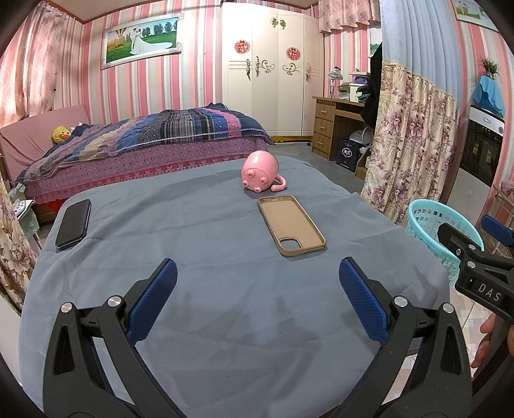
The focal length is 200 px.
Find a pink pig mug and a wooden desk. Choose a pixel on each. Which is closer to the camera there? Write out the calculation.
Pink pig mug: at (260, 172), depth: about 40.4 cm
Wooden desk: at (334, 125), depth: about 199.7 cm
Compare the depths: 40.4 < 199.7
Answer: pink pig mug
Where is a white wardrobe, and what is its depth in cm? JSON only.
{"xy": [273, 80], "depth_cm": 236.3}
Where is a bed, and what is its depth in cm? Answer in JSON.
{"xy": [145, 141], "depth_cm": 106.5}
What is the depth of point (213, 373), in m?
0.132
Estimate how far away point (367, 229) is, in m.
0.317
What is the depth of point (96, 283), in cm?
19.8
